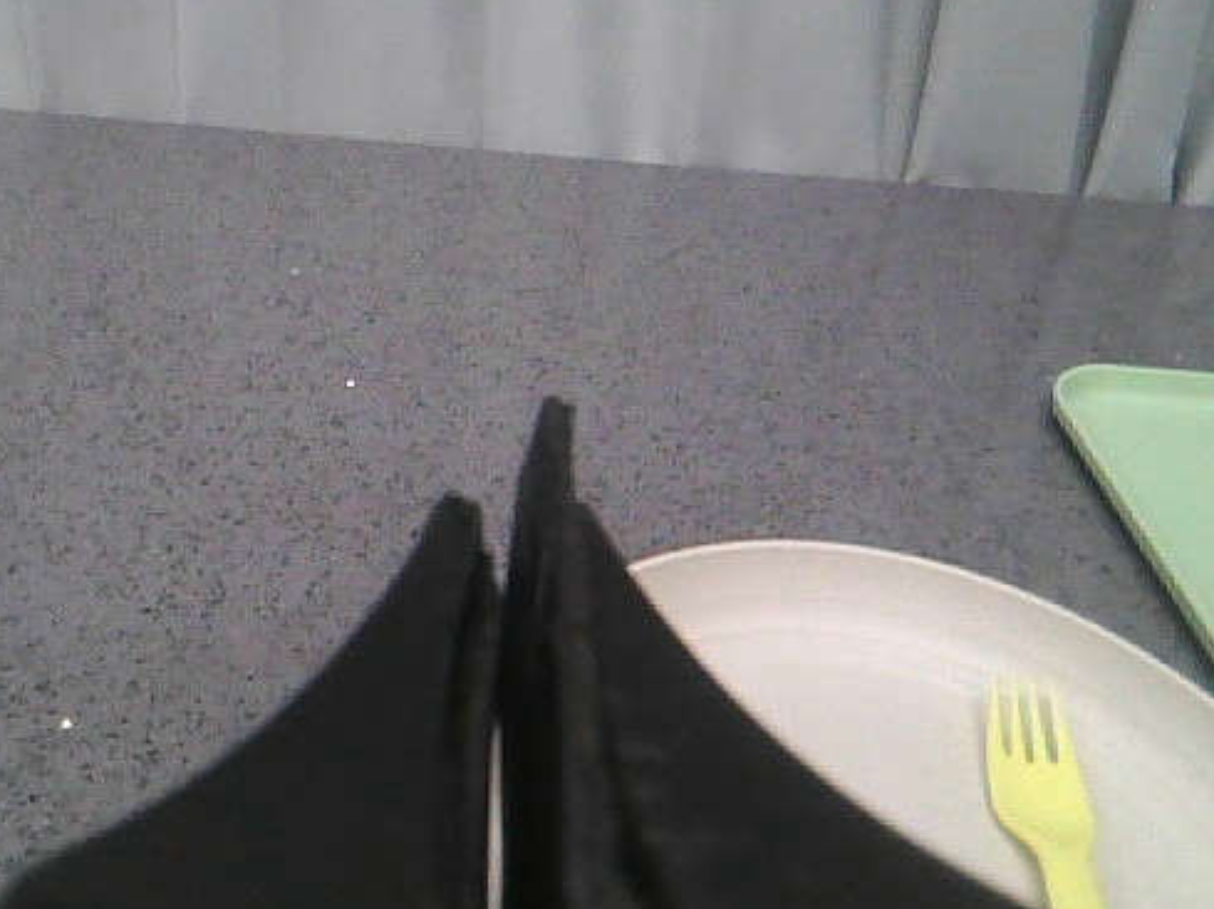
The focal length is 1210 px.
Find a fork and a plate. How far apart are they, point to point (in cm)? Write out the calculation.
Fork: at (1044, 788), depth ≈ 33.0 cm
Plate: at (846, 665), depth ≈ 36.8 cm
Offset across the image ≈ 4.8 cm
Depth offset = 36.8 - 33.0 = 3.8 cm
Distance = sqrt(offset across the image^2 + depth offset^2) = sqrt(4.8^2 + 3.8^2) = 6.1 cm
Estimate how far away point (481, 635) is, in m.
0.102
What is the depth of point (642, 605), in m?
0.097
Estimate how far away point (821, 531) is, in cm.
43.3
